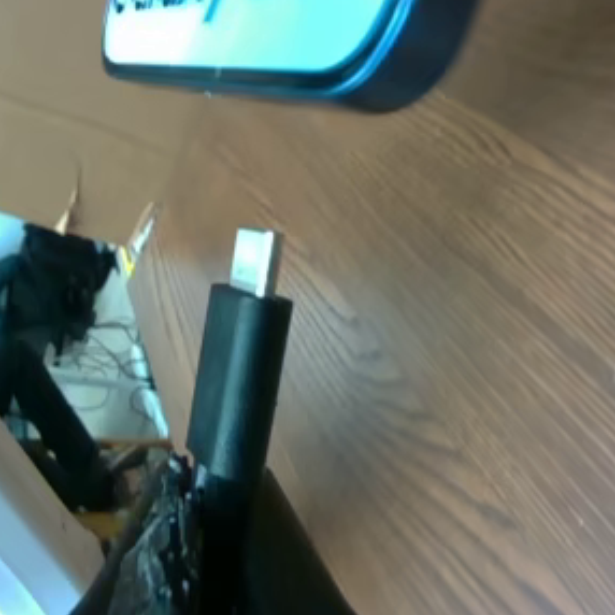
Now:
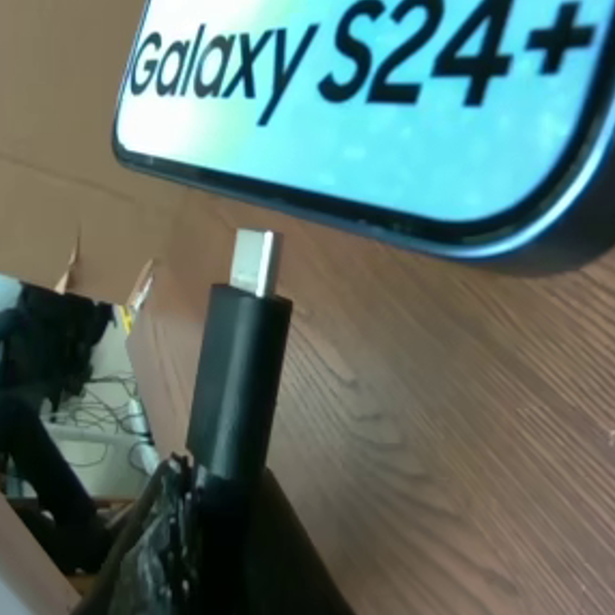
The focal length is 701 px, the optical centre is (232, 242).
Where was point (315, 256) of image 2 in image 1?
[316, 197]
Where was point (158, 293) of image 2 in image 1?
[158, 235]
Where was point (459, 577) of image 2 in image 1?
[455, 511]
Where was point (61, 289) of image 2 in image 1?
[62, 228]
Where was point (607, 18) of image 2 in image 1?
moved
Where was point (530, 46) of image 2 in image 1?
moved
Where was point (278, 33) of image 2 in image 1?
moved
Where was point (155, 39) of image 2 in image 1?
moved
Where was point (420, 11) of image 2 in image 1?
moved
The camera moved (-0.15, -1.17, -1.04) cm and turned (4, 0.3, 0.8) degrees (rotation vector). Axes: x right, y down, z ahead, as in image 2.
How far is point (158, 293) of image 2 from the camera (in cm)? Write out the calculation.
Match in image 1: (158, 235)
Lens distortion: small
With the camera's turn undone = (158, 235) rotated by (-4, -0.3, -0.8) degrees = (154, 285)
Disparity in y = 285 - 293 = -8 px, too small to triangulate
Estimated depth ≈ 88.3 cm
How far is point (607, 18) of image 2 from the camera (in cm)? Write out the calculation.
Match in image 1: it moved, so can't triangulate
Estimated depth ≈ 4.0 cm
